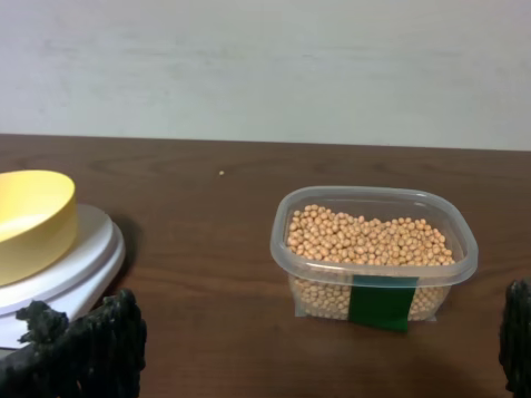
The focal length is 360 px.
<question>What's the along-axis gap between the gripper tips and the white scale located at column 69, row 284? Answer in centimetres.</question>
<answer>15.9</answer>
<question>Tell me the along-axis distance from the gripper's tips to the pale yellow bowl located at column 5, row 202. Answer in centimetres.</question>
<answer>21.7</answer>
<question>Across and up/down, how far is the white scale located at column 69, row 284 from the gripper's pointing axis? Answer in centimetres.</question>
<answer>left: 19.8, down: 11.1</answer>
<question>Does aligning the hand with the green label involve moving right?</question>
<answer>yes</answer>
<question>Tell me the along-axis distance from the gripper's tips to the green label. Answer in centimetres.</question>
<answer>14.1</answer>
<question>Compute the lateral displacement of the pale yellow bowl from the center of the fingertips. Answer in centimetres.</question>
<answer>left: 28.0</answer>
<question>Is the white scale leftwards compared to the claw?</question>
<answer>yes</answer>
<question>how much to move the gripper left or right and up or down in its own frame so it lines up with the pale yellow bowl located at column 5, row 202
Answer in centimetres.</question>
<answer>left: 28.0, down: 6.5</answer>
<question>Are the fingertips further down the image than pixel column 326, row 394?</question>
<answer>no</answer>
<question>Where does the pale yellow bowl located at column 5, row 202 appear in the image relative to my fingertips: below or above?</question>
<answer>above</answer>
